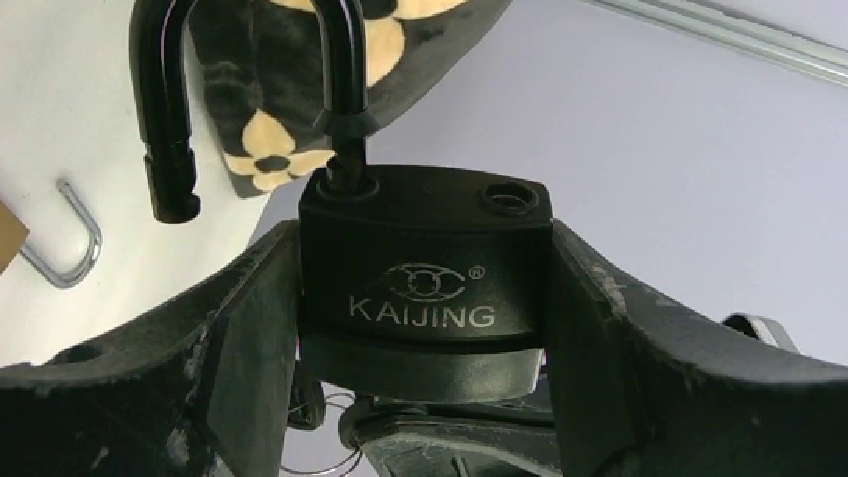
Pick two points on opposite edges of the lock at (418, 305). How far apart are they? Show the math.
Actual size ≈ 5.1 cm
Endpoints: (412, 399), (429, 167)
Size in the image = √((429 - 412)² + (399 - 167)²) = 233 px
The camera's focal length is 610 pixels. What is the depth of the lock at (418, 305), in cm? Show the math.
Depth = focal length · actual size / size in the image = 610 · 5.1 / 233 = 13.4 cm
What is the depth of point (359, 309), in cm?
12.8
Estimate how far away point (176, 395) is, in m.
0.070
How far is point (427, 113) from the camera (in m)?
0.785
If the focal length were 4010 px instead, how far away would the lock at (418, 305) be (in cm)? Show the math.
Depth = focal length · actual size / size in the image = 4010 · 5.1 / 233 = 87.8 cm
